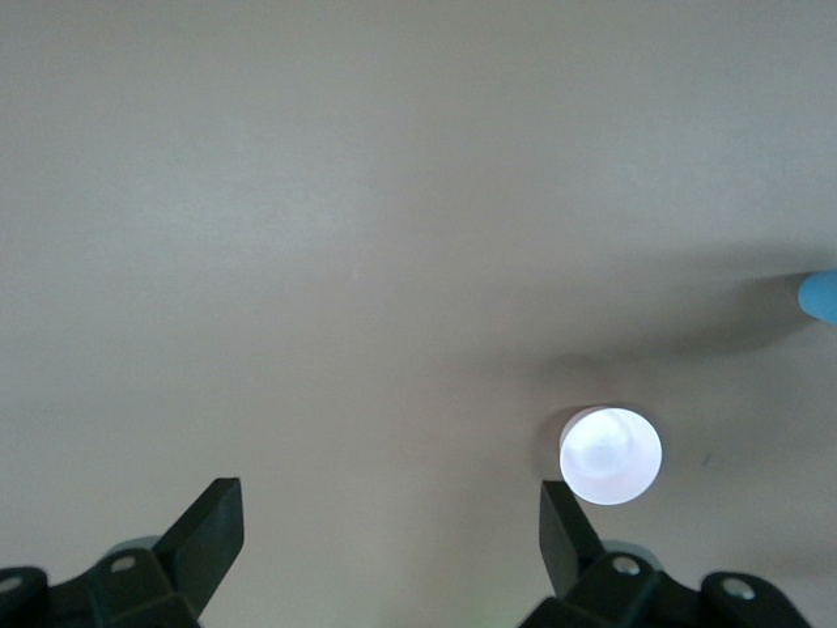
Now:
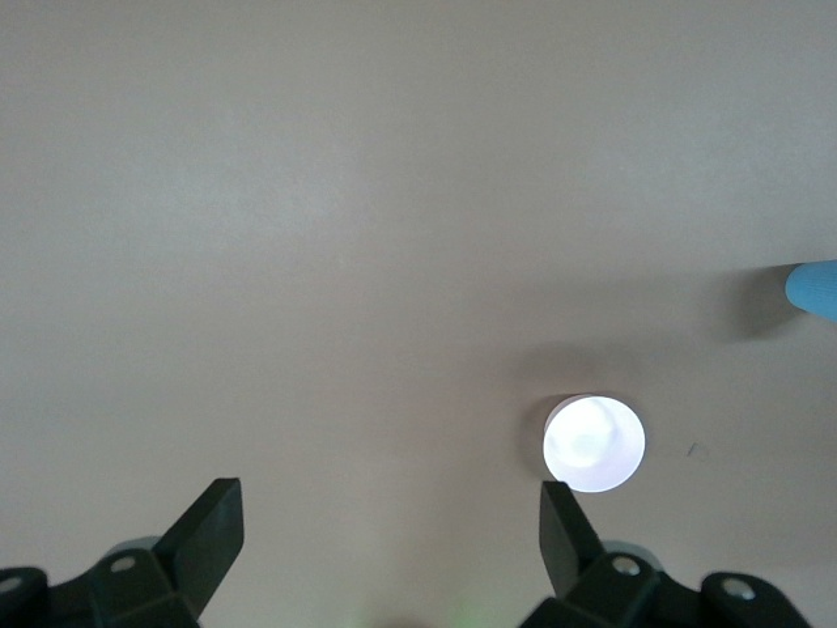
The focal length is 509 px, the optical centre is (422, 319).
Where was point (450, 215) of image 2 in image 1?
[464, 228]
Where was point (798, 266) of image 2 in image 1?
[810, 275]
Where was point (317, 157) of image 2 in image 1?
[330, 172]
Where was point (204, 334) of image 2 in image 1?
[216, 351]
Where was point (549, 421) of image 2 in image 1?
[565, 433]
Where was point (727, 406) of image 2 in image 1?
[742, 415]
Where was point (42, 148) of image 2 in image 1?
[52, 166]
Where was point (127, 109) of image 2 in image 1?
[138, 126]
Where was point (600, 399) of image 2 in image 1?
[616, 411]
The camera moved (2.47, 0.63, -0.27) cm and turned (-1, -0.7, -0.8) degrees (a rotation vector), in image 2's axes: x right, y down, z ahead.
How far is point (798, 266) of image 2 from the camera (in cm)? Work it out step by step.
Same point in image 1: (810, 275)
Lens distortion: small
Without the rotation = (810, 275) rotated by (1, 0.7, 0.8) degrees = (821, 271)
Parallax in x = 821 - 798 = 23 px
Pixels from centre = 821 - 422 = 399 px
Depth = (focal length * move right - pixels from centre * move ahead) / parallax = (509 * 2.47 - 399 * (-0.27)) / 23 = (1257.23 - (-107.73)) / 23 = 1364.96 / 23 = 59.3 cm
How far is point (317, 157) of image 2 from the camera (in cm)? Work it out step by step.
Same point in image 1: (330, 172)
Lens distortion: small
Without the rotation = (330, 172) rotated by (1, 0.7, 0.8) degrees = (338, 161)
Parallax in x = 338 - 317 = 21 px
Pixels from centre = 338 - 422 = -84 px
Depth = (focal length * move right - pixels from centre * move ahead) / parallax = (509 * 2.47 - (-84) * (-0.27)) / 21 = (1257.23 - 22.68) / 21 = 1234.55 / 21 = 58.8 cm
